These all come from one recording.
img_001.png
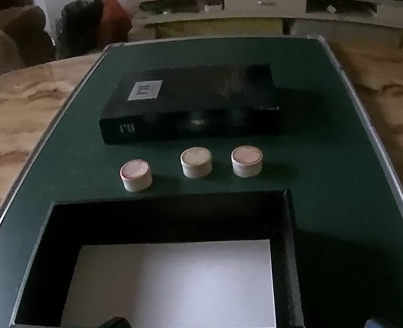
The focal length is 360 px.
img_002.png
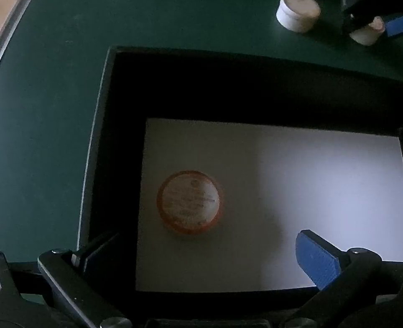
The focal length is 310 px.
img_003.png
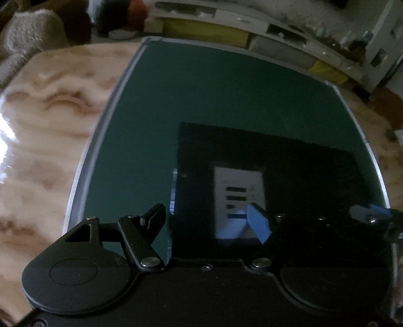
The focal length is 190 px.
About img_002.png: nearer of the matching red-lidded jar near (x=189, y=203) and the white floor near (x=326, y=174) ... The matching red-lidded jar
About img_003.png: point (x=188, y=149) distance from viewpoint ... 218 mm
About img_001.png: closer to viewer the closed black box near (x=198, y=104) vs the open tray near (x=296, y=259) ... The open tray
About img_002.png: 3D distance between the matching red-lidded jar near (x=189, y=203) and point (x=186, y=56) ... 86 mm
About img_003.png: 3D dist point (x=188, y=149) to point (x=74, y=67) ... 327 mm
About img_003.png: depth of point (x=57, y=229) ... 153 mm
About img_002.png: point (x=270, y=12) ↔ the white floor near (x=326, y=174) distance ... 172 mm
